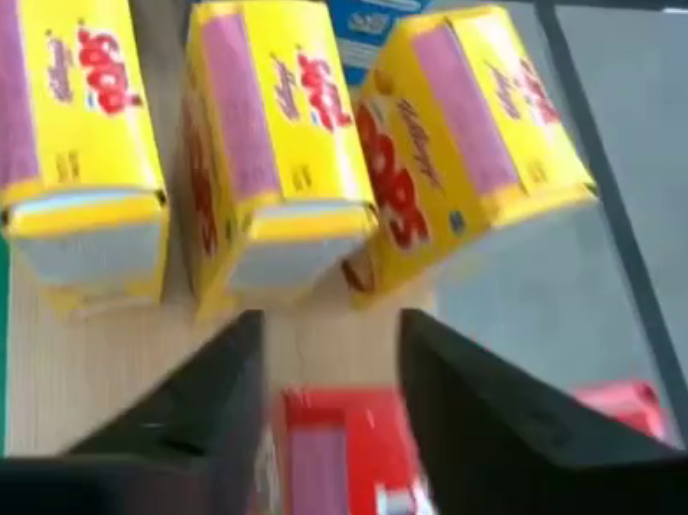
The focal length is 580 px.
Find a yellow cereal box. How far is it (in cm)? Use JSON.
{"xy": [475, 167], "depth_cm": 16.6}
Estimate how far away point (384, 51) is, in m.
0.191
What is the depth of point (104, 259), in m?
0.166
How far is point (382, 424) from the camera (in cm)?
13.4
